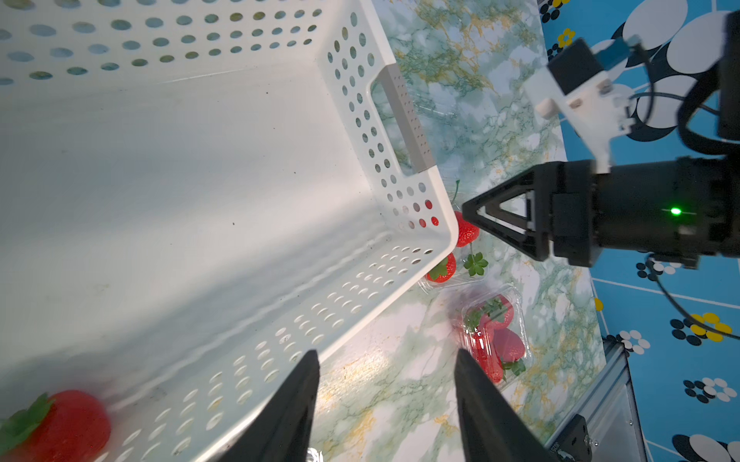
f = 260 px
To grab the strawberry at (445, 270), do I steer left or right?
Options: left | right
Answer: right
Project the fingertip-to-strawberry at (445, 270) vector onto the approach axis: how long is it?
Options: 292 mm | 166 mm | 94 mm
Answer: 166 mm
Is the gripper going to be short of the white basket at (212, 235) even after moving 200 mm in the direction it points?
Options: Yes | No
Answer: No
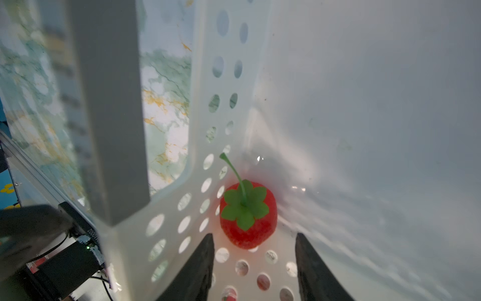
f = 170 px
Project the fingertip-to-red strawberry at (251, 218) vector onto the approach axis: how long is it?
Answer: 17 mm.
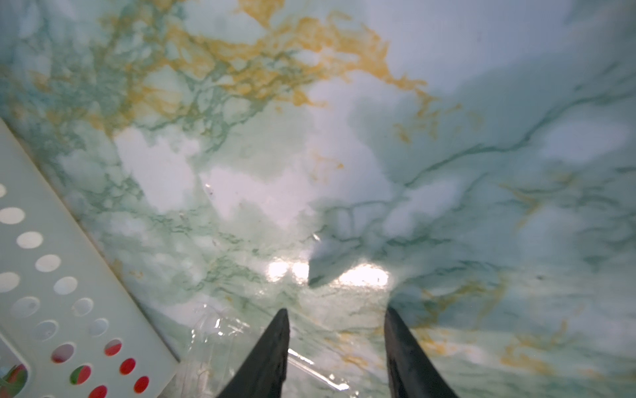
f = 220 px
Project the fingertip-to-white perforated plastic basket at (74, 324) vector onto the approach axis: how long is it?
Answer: 19 mm.
